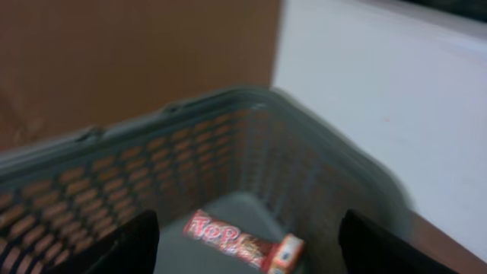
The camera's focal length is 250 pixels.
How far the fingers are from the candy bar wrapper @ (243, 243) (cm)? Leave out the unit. 38.9
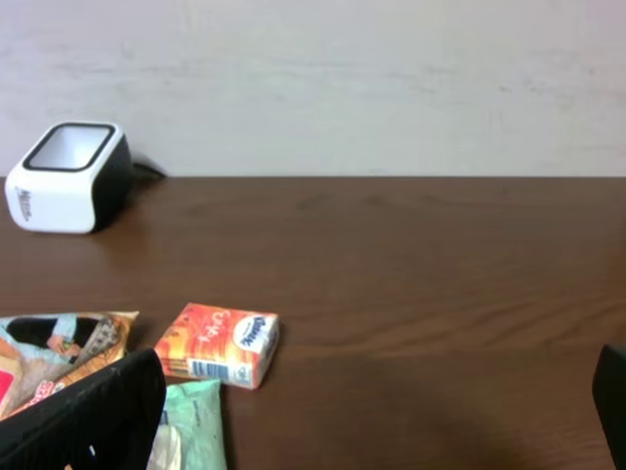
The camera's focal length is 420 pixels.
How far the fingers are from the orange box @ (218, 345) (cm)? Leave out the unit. 22.8
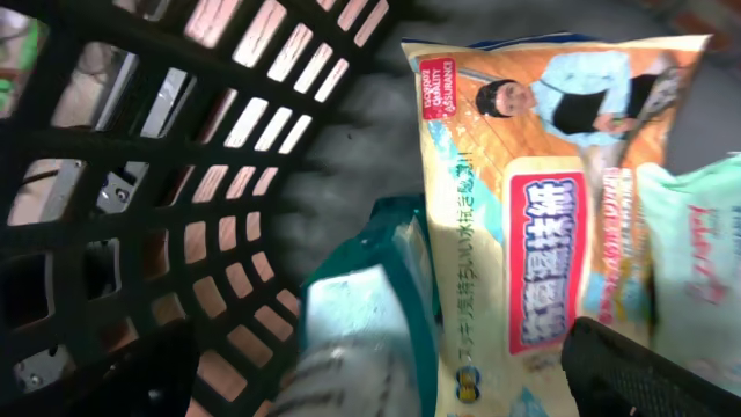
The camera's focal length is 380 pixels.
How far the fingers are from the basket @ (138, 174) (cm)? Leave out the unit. 10.1
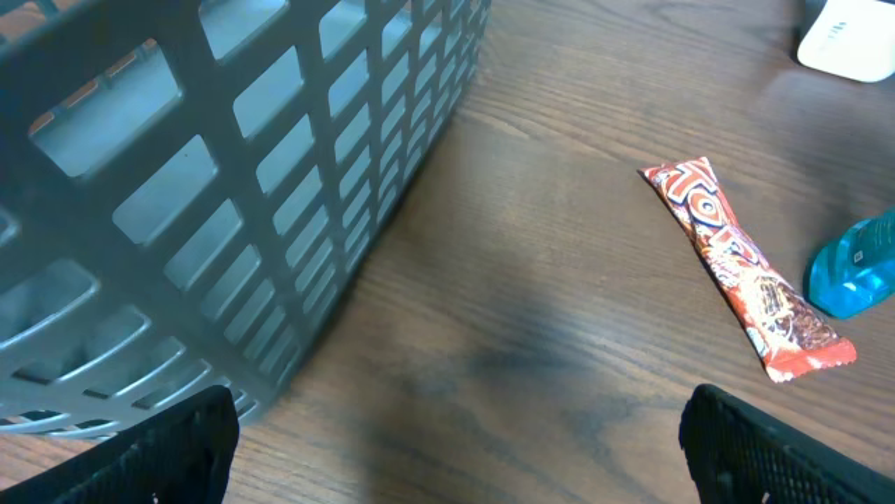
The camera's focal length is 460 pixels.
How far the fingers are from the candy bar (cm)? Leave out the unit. 27.7
